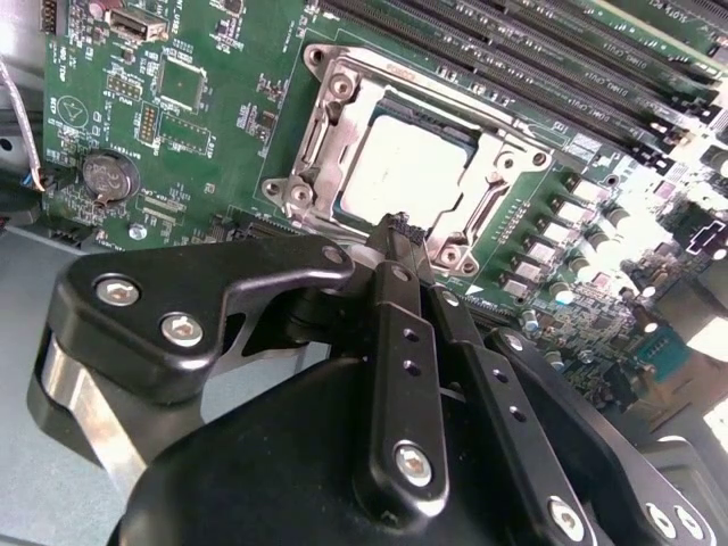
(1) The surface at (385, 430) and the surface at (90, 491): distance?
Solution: approximately 0.118m
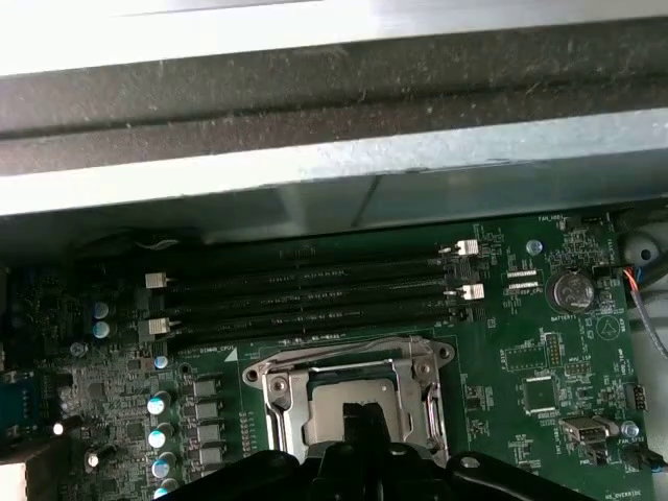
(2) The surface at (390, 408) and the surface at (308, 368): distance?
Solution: approximately 0.043m
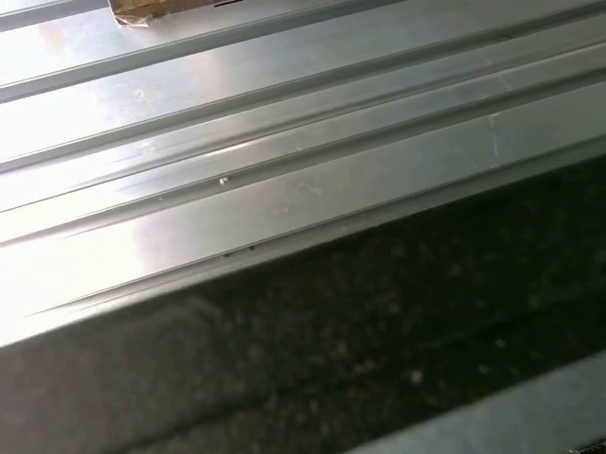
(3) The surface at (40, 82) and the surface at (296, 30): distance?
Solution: approximately 0.142m
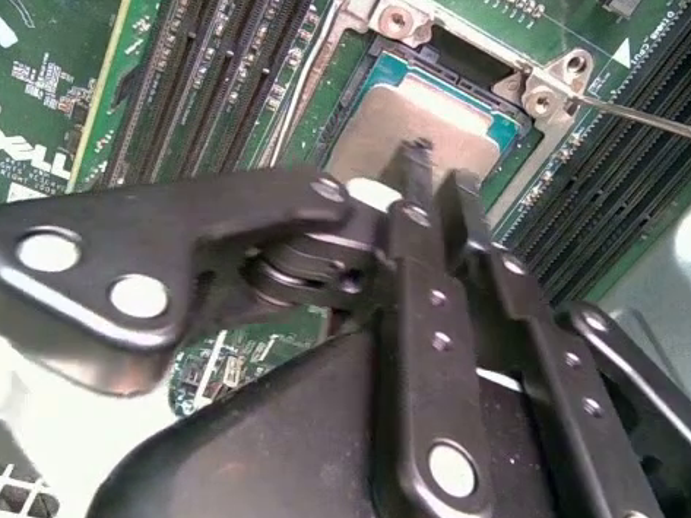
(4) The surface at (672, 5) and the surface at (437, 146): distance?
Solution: approximately 0.073m
